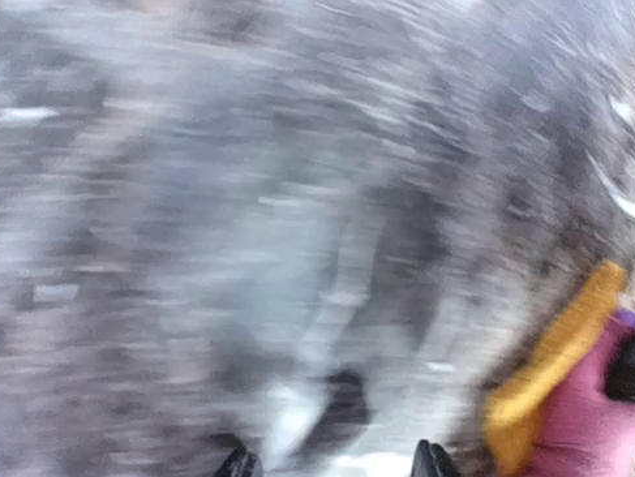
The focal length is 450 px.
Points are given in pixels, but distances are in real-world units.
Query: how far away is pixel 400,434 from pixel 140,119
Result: 102 millimeters
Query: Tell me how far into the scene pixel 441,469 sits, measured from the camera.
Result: 74 millimeters
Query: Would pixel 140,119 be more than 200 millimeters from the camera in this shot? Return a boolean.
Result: false
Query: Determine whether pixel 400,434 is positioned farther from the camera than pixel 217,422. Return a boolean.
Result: true
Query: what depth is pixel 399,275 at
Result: 109 millimeters
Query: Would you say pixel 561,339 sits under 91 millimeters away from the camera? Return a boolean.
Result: false
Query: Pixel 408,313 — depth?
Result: 111 millimeters
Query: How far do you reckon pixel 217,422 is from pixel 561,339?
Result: 108 millimeters
